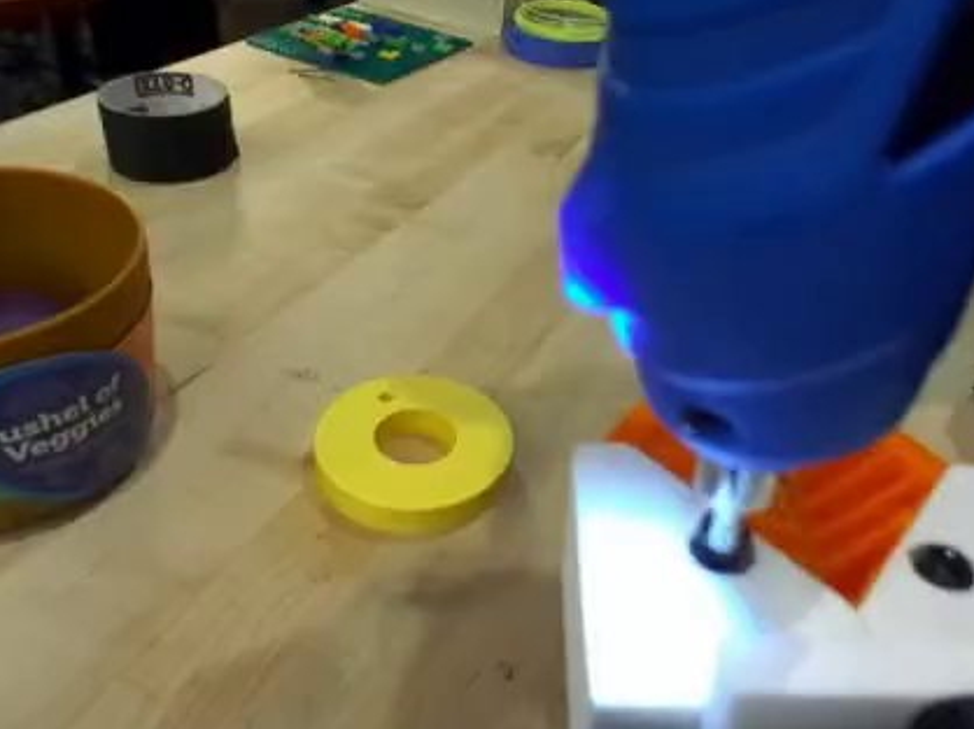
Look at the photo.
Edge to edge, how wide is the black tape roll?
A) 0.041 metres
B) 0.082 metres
B
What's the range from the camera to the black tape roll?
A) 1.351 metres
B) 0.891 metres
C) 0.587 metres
C
